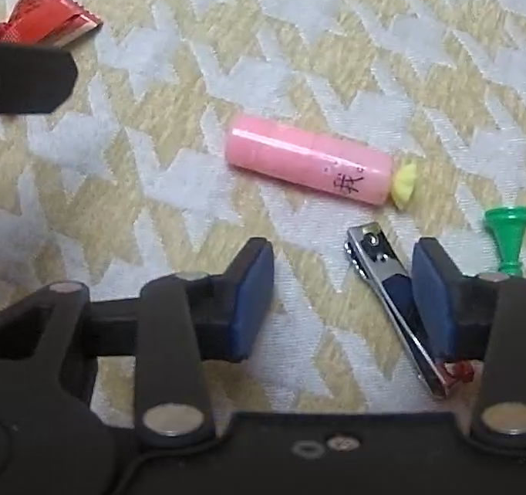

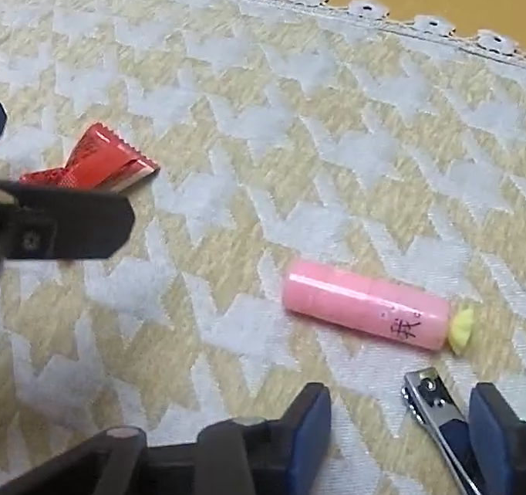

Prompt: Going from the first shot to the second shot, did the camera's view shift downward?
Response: no

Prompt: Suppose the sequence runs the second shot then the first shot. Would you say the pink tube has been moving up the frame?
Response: yes

